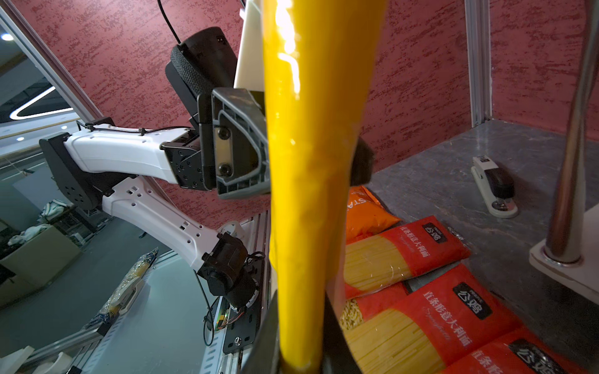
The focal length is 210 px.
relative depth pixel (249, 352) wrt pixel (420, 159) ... -0.538 m.
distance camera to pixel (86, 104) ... 0.556 m.
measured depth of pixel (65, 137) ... 0.310 m.
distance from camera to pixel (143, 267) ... 0.765 m.
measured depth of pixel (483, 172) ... 0.407 m.
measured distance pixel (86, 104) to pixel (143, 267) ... 0.526 m.
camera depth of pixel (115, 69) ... 0.540 m.
